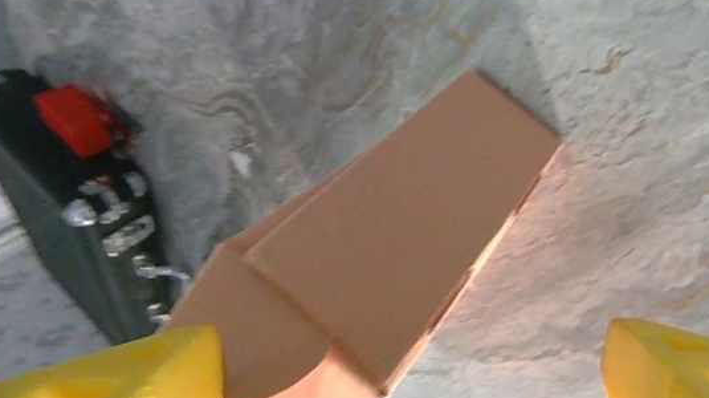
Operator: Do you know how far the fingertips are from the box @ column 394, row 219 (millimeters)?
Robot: approx 40 mm
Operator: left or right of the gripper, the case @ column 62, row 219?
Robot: Looks like left.
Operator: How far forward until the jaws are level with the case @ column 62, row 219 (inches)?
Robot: About 11.2 in.
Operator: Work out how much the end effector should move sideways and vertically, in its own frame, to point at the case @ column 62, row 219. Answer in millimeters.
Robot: You'd move 280 mm left and 154 mm down.
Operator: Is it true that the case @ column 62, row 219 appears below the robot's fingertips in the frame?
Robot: No.
